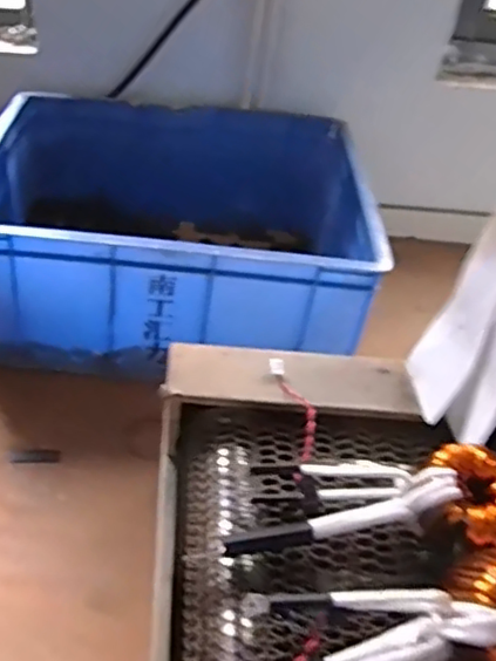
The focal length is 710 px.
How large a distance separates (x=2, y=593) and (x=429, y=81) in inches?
37.81

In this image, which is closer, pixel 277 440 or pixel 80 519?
pixel 277 440

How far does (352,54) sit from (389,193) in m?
0.256

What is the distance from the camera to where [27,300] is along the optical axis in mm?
871

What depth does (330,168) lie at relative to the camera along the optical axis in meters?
1.158

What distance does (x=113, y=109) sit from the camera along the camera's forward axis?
1060mm

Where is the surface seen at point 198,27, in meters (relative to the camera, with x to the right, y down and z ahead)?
(-0.073, -0.460, 1.018)

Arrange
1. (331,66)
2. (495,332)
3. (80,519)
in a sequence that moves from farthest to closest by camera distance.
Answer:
(331,66), (80,519), (495,332)

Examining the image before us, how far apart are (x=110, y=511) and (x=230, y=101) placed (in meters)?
0.670

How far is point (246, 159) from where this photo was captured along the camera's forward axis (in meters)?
1.150

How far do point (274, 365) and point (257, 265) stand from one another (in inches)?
7.58

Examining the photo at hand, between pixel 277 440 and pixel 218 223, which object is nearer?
pixel 277 440

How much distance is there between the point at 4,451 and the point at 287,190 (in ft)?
2.067

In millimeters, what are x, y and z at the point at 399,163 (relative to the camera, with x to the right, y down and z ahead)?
(256, -291, 1224)

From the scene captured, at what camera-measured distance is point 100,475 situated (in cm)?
83.8

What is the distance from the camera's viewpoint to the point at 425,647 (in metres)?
0.501

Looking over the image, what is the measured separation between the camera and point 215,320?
2.910ft

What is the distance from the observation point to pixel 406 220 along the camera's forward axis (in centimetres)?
129.3

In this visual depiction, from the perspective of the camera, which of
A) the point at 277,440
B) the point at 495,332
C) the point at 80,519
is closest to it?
the point at 495,332

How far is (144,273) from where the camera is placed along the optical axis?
2.754ft

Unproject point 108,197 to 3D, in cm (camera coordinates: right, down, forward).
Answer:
(-23.9, -22.9, 116.9)

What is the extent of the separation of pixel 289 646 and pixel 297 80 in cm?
86.2

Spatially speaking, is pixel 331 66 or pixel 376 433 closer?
pixel 376 433
